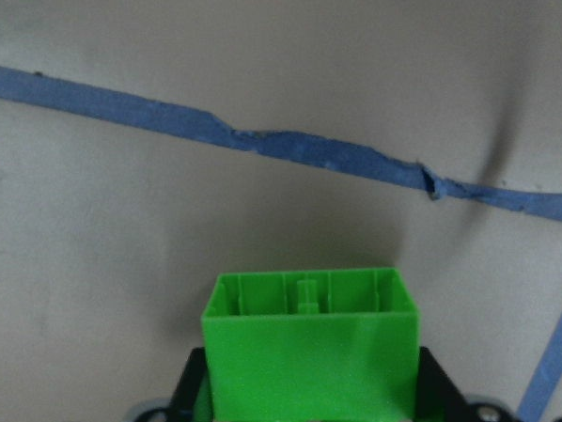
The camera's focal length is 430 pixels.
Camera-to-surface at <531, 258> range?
Roughly 0.147 m from the viewpoint.
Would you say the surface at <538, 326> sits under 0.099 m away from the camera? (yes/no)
no
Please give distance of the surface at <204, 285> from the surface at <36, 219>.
The distance is about 0.064 m.
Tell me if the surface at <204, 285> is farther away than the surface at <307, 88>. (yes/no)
yes
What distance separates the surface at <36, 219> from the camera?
0.155 m.
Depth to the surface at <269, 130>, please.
I'd estimate 0.140 m.
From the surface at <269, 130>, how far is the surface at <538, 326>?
Roughly 0.118 m.
